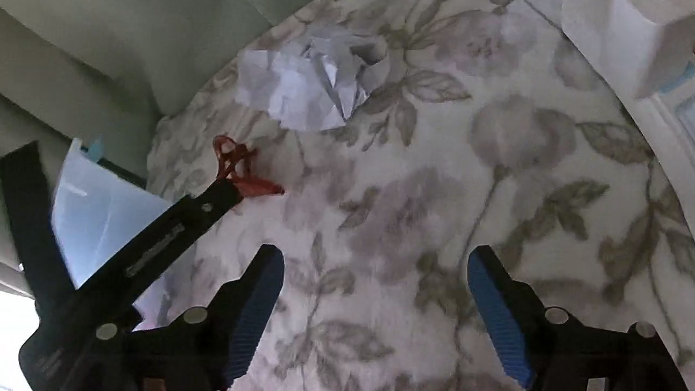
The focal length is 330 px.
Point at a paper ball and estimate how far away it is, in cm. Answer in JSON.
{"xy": [313, 84], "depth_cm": 20.5}
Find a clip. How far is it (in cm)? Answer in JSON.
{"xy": [238, 167], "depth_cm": 29.8}
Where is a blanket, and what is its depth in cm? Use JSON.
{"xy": [420, 213], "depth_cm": 18.9}
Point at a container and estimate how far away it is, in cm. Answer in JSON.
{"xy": [98, 207], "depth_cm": 22.1}
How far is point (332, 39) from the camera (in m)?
0.197
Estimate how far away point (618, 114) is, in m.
0.142
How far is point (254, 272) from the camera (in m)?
0.092
